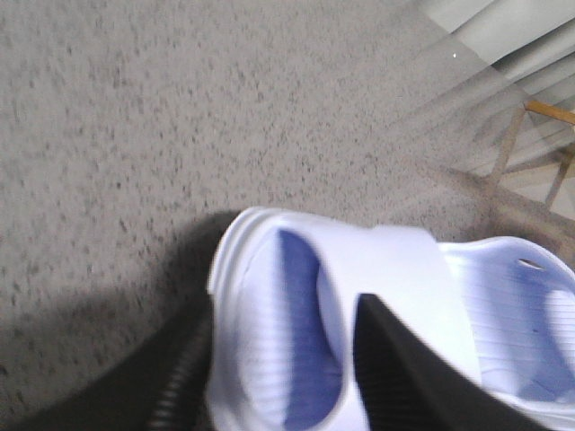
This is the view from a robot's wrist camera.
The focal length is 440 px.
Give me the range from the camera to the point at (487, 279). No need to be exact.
0.27 metres

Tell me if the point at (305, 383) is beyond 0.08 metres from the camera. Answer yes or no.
yes

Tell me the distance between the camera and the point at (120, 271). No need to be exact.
0.16 metres

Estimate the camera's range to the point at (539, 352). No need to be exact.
0.25 metres

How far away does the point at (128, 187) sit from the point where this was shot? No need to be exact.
0.18 metres

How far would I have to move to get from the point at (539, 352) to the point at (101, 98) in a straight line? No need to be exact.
0.26 metres

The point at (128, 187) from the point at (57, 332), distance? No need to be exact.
0.06 metres

